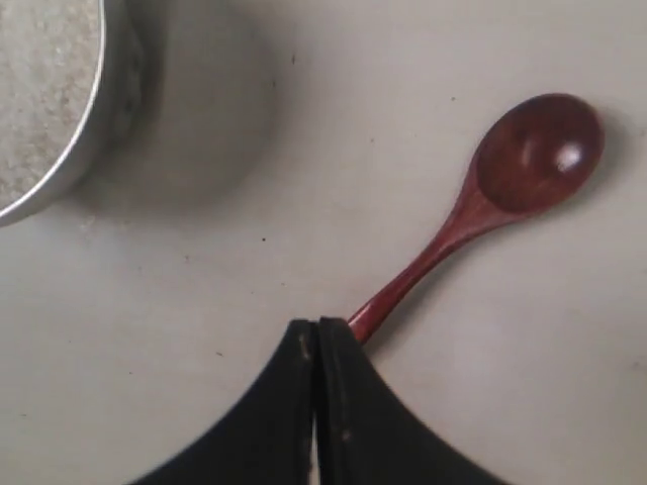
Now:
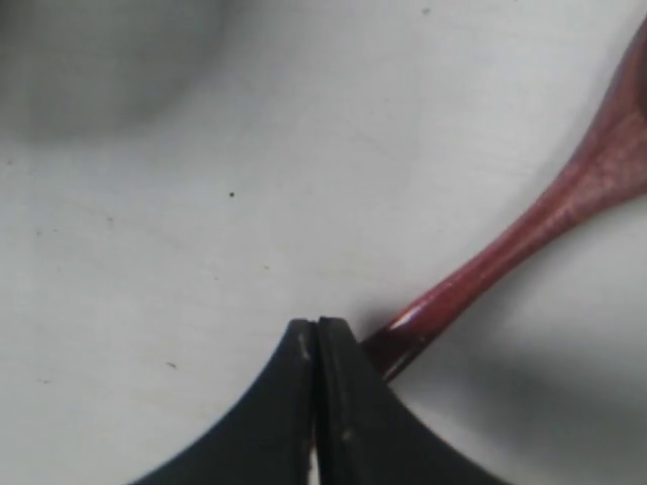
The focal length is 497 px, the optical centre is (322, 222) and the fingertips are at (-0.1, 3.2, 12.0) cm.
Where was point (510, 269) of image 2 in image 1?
[421, 277]
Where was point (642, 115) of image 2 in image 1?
[481, 191]
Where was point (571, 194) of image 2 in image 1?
[451, 234]
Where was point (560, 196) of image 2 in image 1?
[445, 235]
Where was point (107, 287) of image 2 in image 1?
[183, 301]
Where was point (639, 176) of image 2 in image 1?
[483, 223]
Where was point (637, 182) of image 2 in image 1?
[482, 226]
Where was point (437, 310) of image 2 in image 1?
[383, 303]
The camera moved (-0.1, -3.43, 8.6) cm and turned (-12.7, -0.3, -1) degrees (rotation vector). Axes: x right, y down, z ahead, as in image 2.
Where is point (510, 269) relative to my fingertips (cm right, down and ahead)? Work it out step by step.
In image 1: (421, 277)
Lens distortion: small
With the camera's turn undone = (421, 277) rotated by (12.7, 0.3, 1) degrees = (424, 168)
Disparity in y = 168 - 269 = -101 px
Pixels from centre = 168 - 222 = -54 px
Depth = (focal length * move down - pixels from centre * move ahead) / disparity = (497 * (-3.43) - (-54) * 8.6) / (-101) = (-1704.71 - (-464.4)) / (-101) = -1240.31 / (-101) = 12.3 cm
Right of the camera = (x - centre x) * depth / focal length = (510 - 322) * 12.3 / 497 = 4.7 cm
Down from the camera = (y - centre y) * depth / focal length = (269 - 222) * 12.3 / 497 = 1.2 cm
From the fingertips = (right, down, depth) - fingertips = (4.7, 1.2, 12.3) - (-0.1, 3.2, 12.0) = (4.8, -2.0, 0.3) cm
Would closing now pinch that exact spot? no
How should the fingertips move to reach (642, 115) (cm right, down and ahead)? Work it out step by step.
In image 1: (481, 191)
Lens distortion: small
With the camera's turn undone = (481, 191) rotated by (12.7, 0.3, 1) degrees = (492, 80)
Disparity in x = 492 - 642 = -150 px
Pixels from centre = 492 - 322 = 170 px
Depth = (focal length * move right - pixels from centre * move ahead) / disparity = (497 * (-0.1) - 170 * 8.6) / (-150) = (-49.7 - 1462) / (-150) = -1511.7 / (-150) = 10.1 cm
Right of the camera = (x - centre x) * depth / focal length = (642 - 322) * 10.1 / 497 = 6.5 cm
Down from the camera = (y - centre y) * depth / focal length = (115 - 222) * 10.1 / 497 = -2.2 cm
From the fingertips = (right, down, depth) - fingertips = (6.5, -2.2, 10.1) - (-0.1, 3.2, 12.0) = (6.6, -5.4, -1.9) cm
Would closing now pinch that exact spot? no
